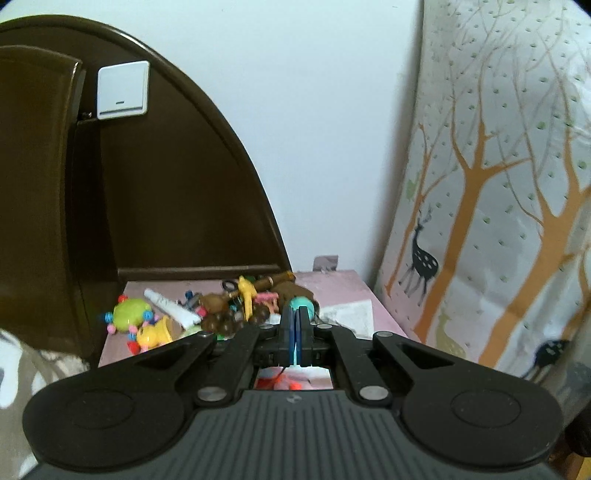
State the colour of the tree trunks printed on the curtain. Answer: Orange-brown
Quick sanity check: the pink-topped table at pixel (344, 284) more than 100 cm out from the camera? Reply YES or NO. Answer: NO
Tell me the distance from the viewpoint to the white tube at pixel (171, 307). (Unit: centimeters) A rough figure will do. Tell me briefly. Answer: 38 cm from the camera.
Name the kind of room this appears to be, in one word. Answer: Bedroom
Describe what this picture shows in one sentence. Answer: A black gripper faces a small pink surface cluttered with colourful toys and other small items, with a dark brown headboard on the left and a tree-patterned curtain on the right.
